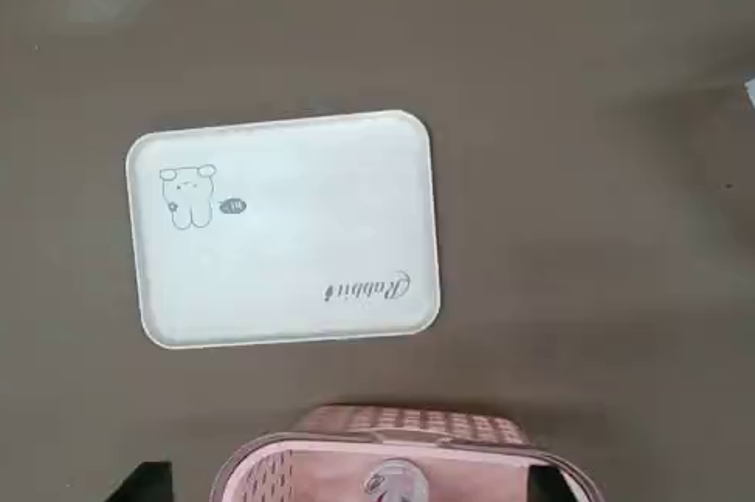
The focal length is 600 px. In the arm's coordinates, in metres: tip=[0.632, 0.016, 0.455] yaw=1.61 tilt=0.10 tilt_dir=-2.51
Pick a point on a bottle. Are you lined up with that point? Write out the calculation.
Bottle: at (394, 493)
Where the gripper would land: (410, 309)
Offset right in the image ≈ -0.012 m
Offset up in the image ≈ -0.155 m
Image right, in the arm's axes = (cos(yaw), sin(yaw)) = (cos(1.61), sin(1.61)) = (-0.039, 0.999)
Image up, in the arm's axes = (-sin(yaw), cos(yaw)) = (-0.999, -0.039)
Move = offset right × image right + offset up × image up = -0.012 × (-0.039, 0.999) + (-0.155) × (-0.999, -0.039) = (0.155, -0.006) m
Goal = tip + move = (0.632, 0.016) + (0.155, -0.006) = (0.787, 0.010) m
Length of the move = √(0.155² + (-0.006)²) = 0.155 m
Lined up (within 0.02 m)? 0.155 ≥ 0.02, so no
